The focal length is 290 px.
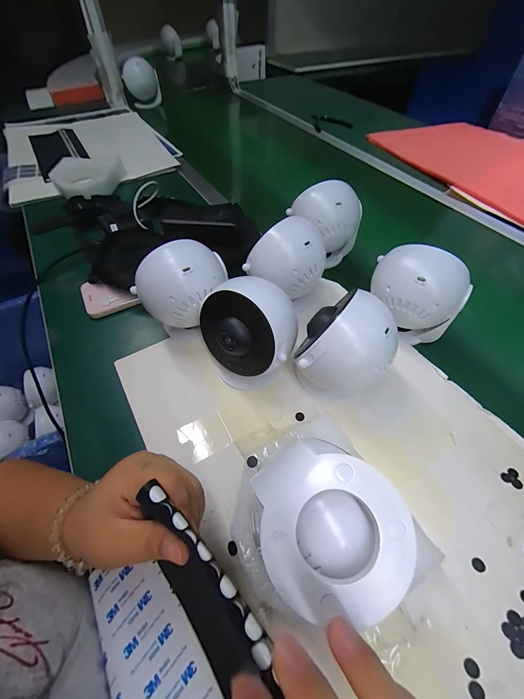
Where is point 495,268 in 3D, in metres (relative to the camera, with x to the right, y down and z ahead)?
(0.795, -0.274, 0.997)

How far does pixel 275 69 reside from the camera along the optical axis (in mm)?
1607

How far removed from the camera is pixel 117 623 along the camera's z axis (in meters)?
0.22

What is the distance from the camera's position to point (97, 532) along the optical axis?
18.1cm

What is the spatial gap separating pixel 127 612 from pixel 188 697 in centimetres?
6.9

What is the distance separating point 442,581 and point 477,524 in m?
0.07

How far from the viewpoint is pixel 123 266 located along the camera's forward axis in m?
0.46

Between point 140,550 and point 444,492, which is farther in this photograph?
point 444,492

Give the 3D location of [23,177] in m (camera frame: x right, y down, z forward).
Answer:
(-0.569, -0.410, 0.698)

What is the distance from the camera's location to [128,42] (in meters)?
1.76

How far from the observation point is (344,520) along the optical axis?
181mm

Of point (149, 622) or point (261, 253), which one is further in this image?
point (261, 253)

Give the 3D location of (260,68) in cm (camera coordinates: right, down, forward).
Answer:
(-0.7, -147.0, 153.3)

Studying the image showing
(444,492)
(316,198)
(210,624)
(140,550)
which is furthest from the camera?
(316,198)

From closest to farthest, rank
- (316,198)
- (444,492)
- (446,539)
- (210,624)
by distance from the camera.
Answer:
(210,624) → (446,539) → (444,492) → (316,198)

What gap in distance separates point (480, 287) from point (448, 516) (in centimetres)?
103.9

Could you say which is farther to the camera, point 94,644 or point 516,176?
point 516,176

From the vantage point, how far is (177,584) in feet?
0.71

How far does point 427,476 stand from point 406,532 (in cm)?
16.7

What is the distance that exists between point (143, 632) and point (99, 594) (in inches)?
2.03

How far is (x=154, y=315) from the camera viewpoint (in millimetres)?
351

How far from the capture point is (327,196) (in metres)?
0.42

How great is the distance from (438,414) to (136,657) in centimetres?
35.0
